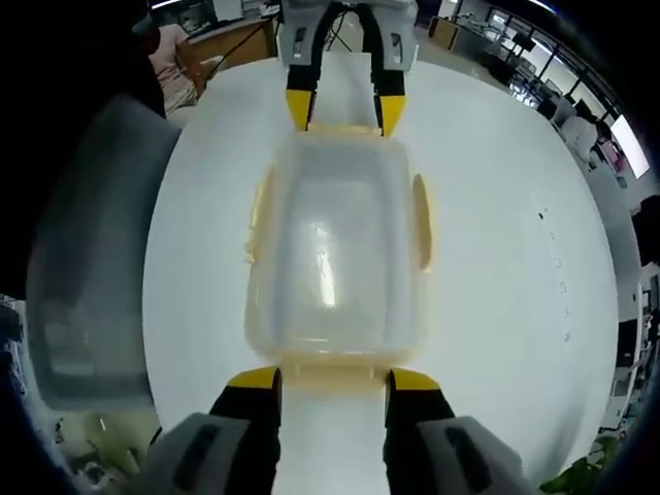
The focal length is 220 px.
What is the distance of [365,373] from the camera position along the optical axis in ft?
0.366

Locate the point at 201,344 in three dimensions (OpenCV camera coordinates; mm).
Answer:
(-129, 80, 178)

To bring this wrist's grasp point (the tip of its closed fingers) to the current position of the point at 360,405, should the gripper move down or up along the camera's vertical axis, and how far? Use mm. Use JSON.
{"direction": "down", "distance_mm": 74}

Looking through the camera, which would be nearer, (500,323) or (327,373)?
(327,373)

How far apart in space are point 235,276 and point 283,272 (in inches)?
1.96

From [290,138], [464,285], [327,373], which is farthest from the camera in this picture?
[290,138]

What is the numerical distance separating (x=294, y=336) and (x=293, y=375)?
71 mm

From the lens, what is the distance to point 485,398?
0.165 metres

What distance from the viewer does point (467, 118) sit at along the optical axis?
27.9 centimetres

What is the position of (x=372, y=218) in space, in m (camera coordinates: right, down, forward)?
(0.041, -0.047, 0.210)

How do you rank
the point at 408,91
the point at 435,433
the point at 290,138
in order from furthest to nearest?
the point at 408,91, the point at 290,138, the point at 435,433

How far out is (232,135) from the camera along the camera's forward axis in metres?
0.247

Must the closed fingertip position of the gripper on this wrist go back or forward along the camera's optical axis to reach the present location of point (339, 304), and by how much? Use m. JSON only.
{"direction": "forward", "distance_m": 0.059}

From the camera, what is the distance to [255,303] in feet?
0.623

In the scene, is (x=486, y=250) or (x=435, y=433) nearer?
(x=435, y=433)

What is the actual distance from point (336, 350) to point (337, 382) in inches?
2.64

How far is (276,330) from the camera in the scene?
182 mm

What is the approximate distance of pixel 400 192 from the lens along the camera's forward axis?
218 millimetres

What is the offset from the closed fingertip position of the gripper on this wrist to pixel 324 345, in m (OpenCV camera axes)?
(-0.017, 0.015, 0.051)

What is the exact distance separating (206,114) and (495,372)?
0.570 metres

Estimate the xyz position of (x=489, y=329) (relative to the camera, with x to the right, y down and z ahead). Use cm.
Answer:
(17.4, 7.1, 18.6)

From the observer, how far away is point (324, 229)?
8.07 inches

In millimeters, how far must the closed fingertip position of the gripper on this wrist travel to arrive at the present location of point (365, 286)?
76

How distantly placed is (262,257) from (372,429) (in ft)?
0.651

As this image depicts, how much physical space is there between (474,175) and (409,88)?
227mm

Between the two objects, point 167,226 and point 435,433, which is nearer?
point 435,433

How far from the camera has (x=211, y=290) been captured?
0.193 meters
